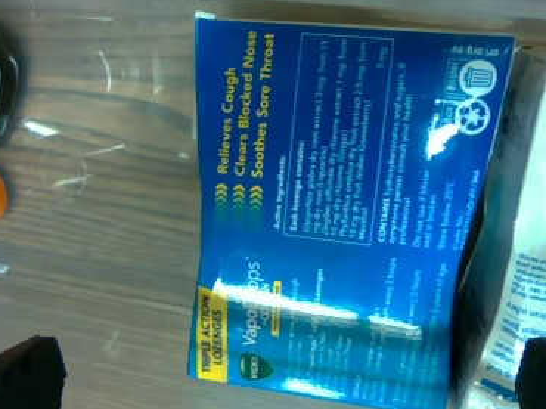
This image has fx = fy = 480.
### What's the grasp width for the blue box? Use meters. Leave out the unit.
0.072

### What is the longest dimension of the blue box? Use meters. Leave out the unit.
0.107

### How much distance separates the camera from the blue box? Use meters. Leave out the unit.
0.123

